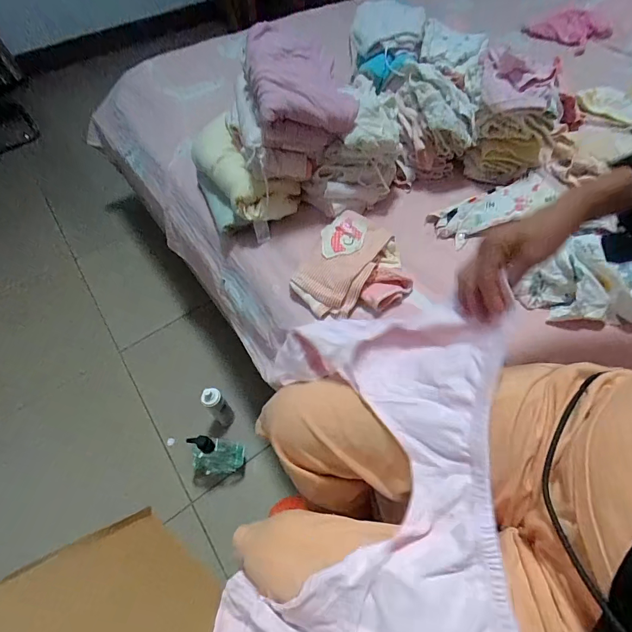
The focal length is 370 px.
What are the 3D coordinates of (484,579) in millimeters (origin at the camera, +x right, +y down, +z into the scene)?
(135, 211, 294)

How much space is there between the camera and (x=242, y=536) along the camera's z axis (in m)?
0.421

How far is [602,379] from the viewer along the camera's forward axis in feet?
1.197

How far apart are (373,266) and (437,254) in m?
0.123

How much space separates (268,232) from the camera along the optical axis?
67.4cm

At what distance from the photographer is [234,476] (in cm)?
86.9

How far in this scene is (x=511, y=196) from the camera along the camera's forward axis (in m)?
0.649

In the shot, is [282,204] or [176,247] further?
[176,247]

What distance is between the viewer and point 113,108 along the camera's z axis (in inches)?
43.71

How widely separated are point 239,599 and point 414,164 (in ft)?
2.352

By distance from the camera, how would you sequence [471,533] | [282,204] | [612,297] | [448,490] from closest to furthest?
1. [471,533]
2. [448,490]
3. [612,297]
4. [282,204]

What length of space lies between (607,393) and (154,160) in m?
1.013

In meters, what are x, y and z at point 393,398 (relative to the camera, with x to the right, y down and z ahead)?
(0.085, 0.091, 0.402)

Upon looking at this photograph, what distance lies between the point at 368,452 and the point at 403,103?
25.59 inches

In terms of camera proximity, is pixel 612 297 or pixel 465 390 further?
pixel 612 297

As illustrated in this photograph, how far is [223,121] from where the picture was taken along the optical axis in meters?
0.718

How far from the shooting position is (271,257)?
2.138ft

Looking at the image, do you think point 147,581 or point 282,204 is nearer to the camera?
point 147,581

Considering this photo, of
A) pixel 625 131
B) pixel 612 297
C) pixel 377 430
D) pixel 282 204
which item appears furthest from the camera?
pixel 625 131

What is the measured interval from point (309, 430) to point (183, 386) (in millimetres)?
958

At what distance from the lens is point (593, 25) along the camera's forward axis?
1.037 metres

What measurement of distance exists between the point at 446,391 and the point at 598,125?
0.789 meters

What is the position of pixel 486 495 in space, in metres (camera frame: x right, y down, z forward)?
(0.149, 0.157, 0.320)
